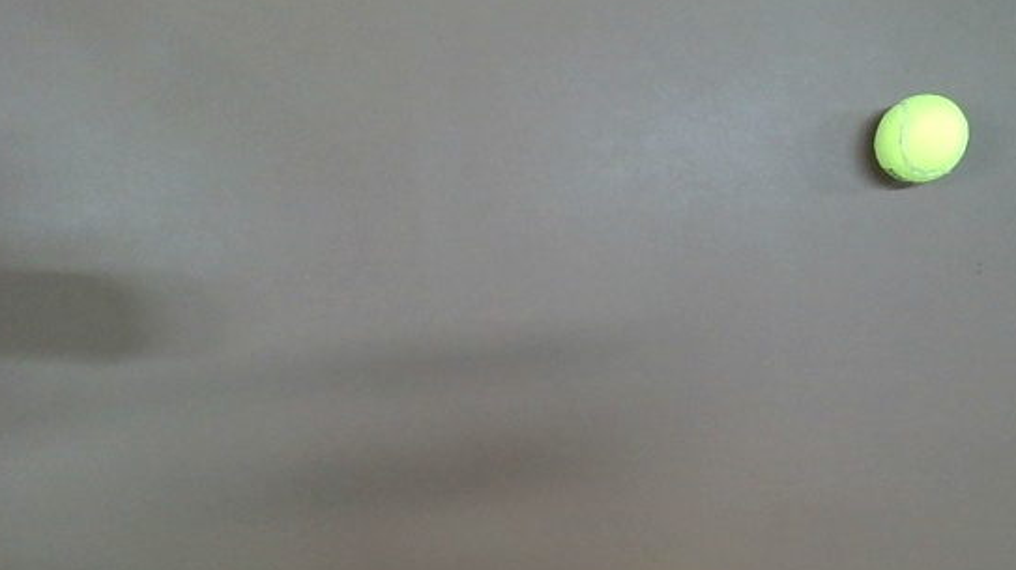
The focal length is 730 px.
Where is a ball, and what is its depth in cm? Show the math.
Pixel: (923, 135)
Endpoints: (921, 94), (921, 182)
Size in pixels = 182 - 94 = 88 px
Actual size ~ 6.5 cm
Depth = focal length * actual size / size in pixels = 730 * 6.5 / 88 = 53.9 cm
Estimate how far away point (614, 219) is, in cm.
61.3
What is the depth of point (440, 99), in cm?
59.7
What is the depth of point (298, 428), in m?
0.66
